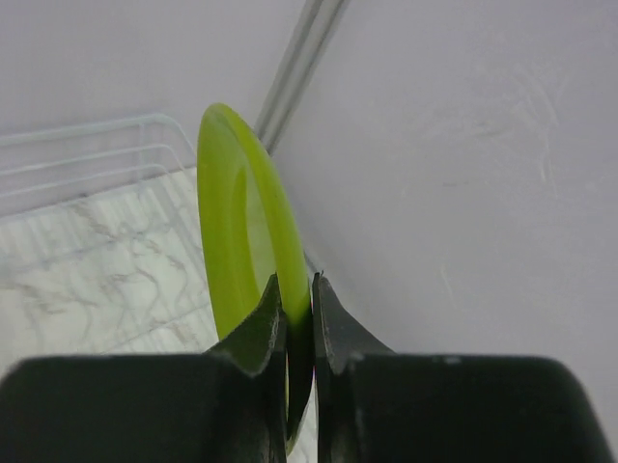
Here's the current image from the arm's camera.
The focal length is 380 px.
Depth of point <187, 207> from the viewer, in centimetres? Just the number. 49.2
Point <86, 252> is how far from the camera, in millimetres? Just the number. 413
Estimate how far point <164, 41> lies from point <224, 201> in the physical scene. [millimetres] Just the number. 214
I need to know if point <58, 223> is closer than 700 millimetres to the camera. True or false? True
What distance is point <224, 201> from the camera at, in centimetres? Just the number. 20.9
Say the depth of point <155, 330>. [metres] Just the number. 0.401
